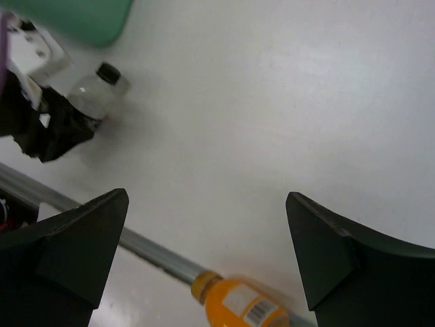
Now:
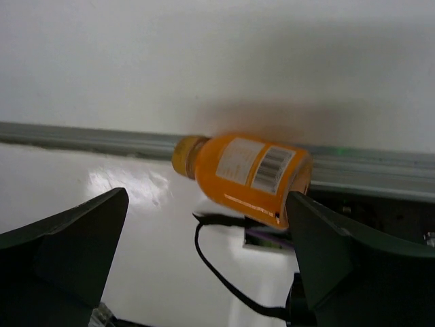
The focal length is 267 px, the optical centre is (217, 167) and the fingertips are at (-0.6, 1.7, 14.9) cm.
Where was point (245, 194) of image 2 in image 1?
[237, 324]
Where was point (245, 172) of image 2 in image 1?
[241, 307]
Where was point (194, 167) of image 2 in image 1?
[206, 295]
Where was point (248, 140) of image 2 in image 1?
[249, 288]
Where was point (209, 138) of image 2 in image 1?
[223, 278]
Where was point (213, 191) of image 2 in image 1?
[215, 319]
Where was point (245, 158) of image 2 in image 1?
[244, 298]
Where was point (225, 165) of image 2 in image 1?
[230, 298]
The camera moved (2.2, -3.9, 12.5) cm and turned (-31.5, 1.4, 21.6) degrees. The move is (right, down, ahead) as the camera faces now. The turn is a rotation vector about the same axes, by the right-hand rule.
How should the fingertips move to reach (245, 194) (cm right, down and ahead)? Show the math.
In image 1: (237, 324)
Lens distortion: small
Corrected for the turn = (237, 324) rotated by (31.5, -1.4, -21.6) degrees = (252, 151)
Shift in y = 151 - 194 = -43 px
Pixels from centre = 151 - 167 = -16 px
Depth = (focal length * move down - pixels from centre * move ahead) / shift = (267 * (-3.9) - (-16) * 12.5) / (-43) = (-1041.3 - (-200)) / (-43) = -841.3 / (-43) = 19.6 cm
Right of the camera = (x - centre x) * depth / focal length = (245 - 217) * 19.6 / 267 = 2.1 cm
Down from the camera = (y - centre y) * depth / focal length = (194 - 167) * 19.6 / 267 = 2.0 cm
Offset = (right, down, depth) - fingertips = (2.1, 2.0, 19.6) - (-0.6, 1.7, 14.9) = (2.7, 0.3, 4.7) cm
If I closed now, would that point be between the fingertips? no
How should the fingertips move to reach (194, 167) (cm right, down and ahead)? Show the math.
In image 1: (206, 295)
Lens distortion: small
Corrected for the turn = (206, 295) rotated by (31.5, -1.4, -21.6) degrees = (218, 139)
Shift in y = 139 - 167 = -28 px
Pixels from centre = 139 - 167 = -28 px
Depth = (focal length * move down - pixels from centre * move ahead) / shift = (267 * (-3.9) - (-28) * 12.5) / (-28) = (-1041.3 - (-350)) / (-28) = -691.3 / (-28) = 24.7 cm
Right of the camera = (x - centre x) * depth / focal length = (194 - 217) * 24.7 / 267 = -2.1 cm
Down from the camera = (y - centre y) * depth / focal length = (167 - 167) * 24.7 / 267 = 0.0 cm
Offset = (right, down, depth) - fingertips = (-2.1, 0.0, 24.7) - (-0.6, 1.7, 14.9) = (-1.5, -1.7, 9.8) cm
If I closed now, would that point be between the fingertips? no
